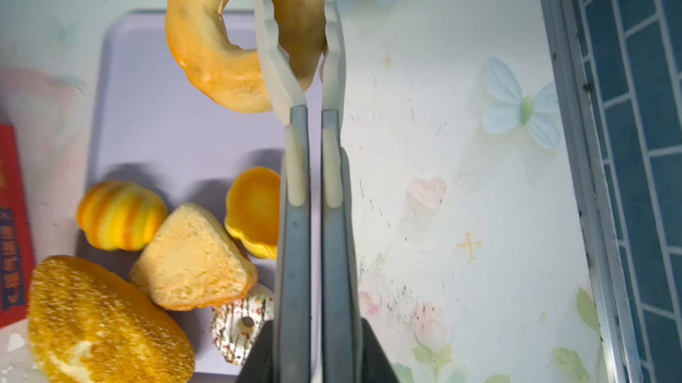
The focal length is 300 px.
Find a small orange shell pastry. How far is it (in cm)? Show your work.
Pixel: (120, 210)
Edge pixels: (86, 195), (152, 238)
Size in pixels = √((152 − 86)² + (238 − 195)²) = 79 px
Real size ≈ 7.7 cm
Depth = focal length × real size / size in pixels = 300 × 7.7 / 79 = 29.2 cm
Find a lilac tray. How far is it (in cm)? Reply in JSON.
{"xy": [170, 142], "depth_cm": 34.6}
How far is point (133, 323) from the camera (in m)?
0.265
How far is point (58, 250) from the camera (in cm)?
34.1
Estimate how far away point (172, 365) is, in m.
0.272
